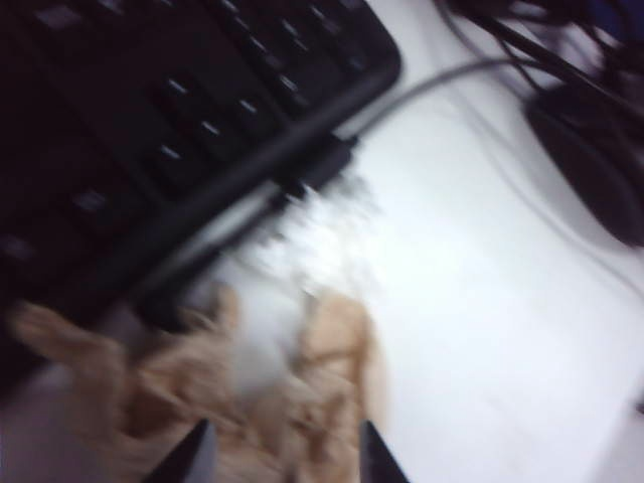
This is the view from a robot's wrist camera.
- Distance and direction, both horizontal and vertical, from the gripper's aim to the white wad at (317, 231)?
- 0.4 cm to the right; 0.0 cm up
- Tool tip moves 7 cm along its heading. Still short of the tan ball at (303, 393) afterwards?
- no
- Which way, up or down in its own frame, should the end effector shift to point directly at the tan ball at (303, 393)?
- down
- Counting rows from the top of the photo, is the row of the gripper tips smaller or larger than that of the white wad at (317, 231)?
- larger
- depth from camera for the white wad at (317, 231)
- roughly 17.0 cm
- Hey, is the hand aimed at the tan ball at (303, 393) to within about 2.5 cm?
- no
